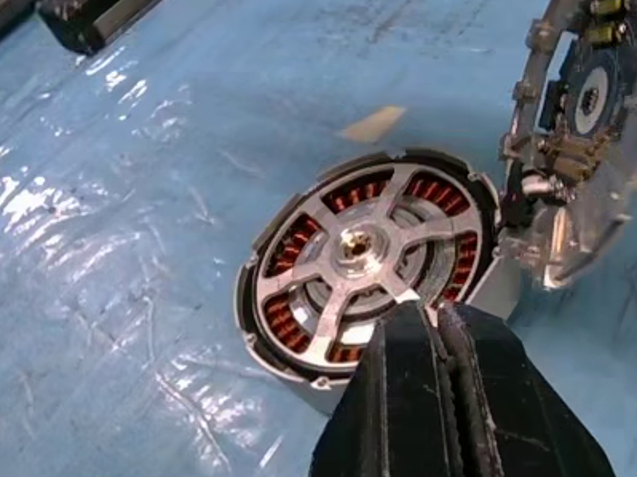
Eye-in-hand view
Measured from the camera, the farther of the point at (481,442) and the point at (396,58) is the point at (396,58).
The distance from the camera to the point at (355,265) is 20 cm.
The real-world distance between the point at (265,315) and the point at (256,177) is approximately 12 cm.
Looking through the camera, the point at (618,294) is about 18 cm away.
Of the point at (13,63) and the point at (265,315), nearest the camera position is the point at (265,315).
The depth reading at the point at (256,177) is 32 cm.
